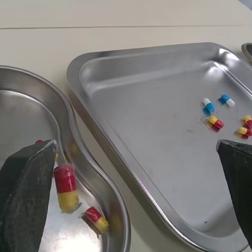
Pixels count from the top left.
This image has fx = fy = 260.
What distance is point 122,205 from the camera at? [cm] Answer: The camera sees point 122,205 at a depth of 16.4 cm.
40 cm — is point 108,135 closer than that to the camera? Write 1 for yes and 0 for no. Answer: 1
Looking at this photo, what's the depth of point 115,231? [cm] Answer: In camera coordinates, point 115,231 has a depth of 16.2 cm.
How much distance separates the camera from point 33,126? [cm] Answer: Seen from the camera, point 33,126 lies at a depth of 19.7 cm.
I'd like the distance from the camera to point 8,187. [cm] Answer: Seen from the camera, point 8,187 lies at a depth of 6.4 cm.
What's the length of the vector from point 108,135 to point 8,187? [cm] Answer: Straight-line distance, point 108,135 to point 8,187: 13.2 cm.
